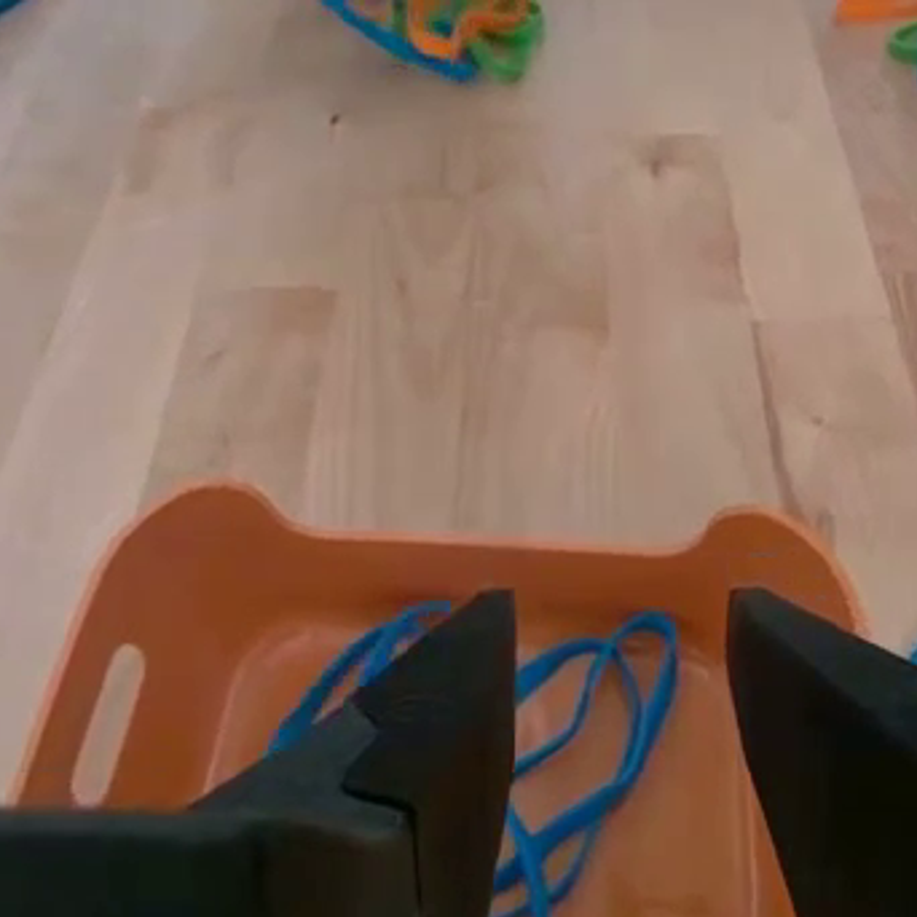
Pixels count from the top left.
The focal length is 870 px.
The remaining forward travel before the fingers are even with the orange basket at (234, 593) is 0.092 metres.
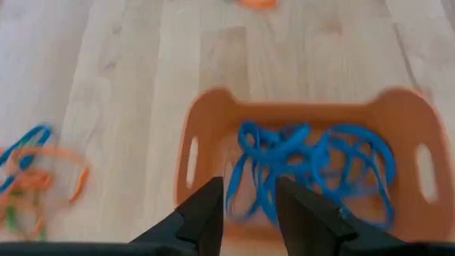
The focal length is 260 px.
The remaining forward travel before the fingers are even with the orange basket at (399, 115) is 0.072 metres.
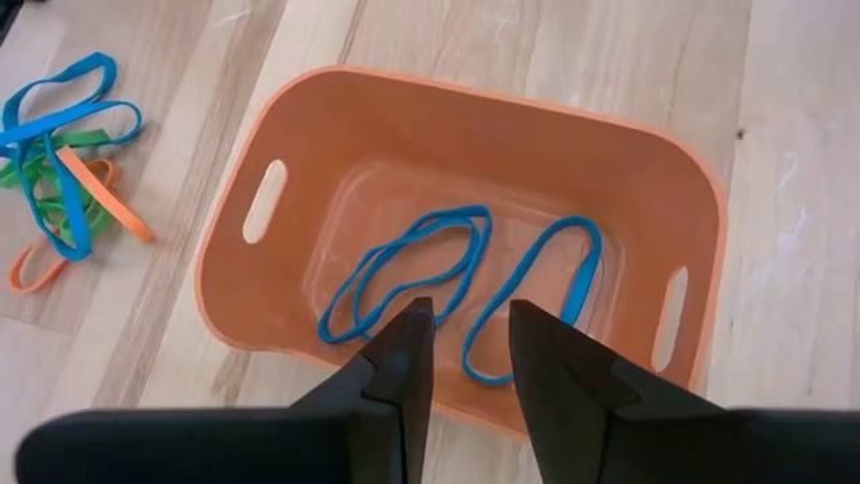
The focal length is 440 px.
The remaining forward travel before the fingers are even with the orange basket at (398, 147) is 0.095 metres.
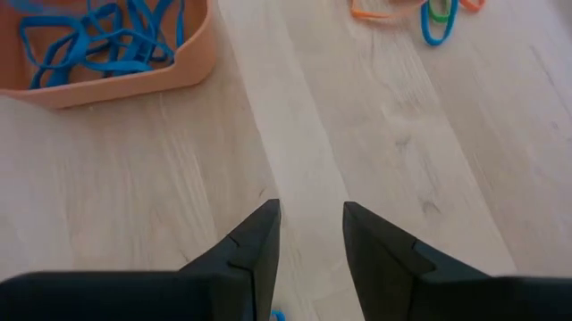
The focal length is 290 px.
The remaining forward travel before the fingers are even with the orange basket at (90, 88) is 0.088 metres.
